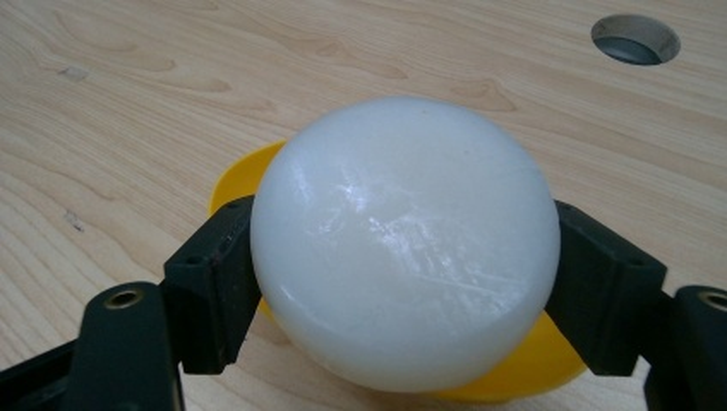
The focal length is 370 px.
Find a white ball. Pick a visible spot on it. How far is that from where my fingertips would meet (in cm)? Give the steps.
Where the fingertips would meet: pixel (392, 233), depth ≈ 11.2 cm
White ball: pixel (407, 235), depth ≈ 7.1 cm
Forward = object depth - fingertip depth = 7.1 - 11.2 = -4.1 cm
Right of the fingertips ≈ 0.0 cm
Down from the fingertips ≈ -0.3 cm
Distance = sqrt(forward^2 + right^2 + down^2) = sqrt((-4.1)^2 + 0.0^2 + (-0.3)^2) = 4.1 cm
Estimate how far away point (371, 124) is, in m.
0.082
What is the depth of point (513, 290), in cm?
6.9
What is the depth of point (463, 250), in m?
0.070
